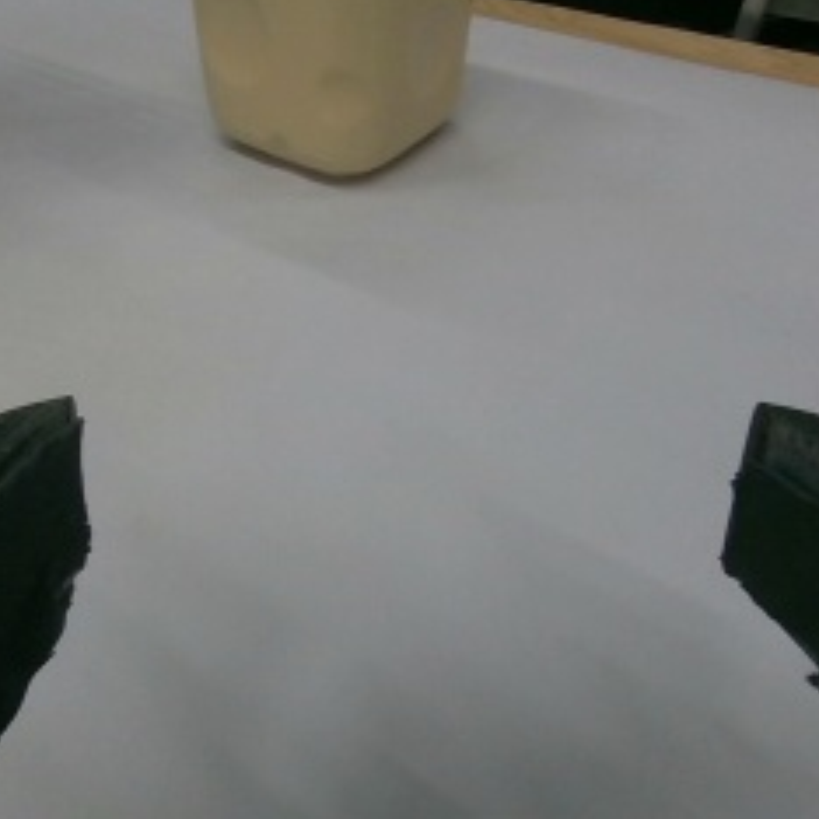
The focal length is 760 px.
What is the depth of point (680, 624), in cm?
15.7
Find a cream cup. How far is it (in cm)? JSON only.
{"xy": [330, 68], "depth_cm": 25.0}
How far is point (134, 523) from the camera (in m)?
0.18
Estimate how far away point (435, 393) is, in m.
0.21
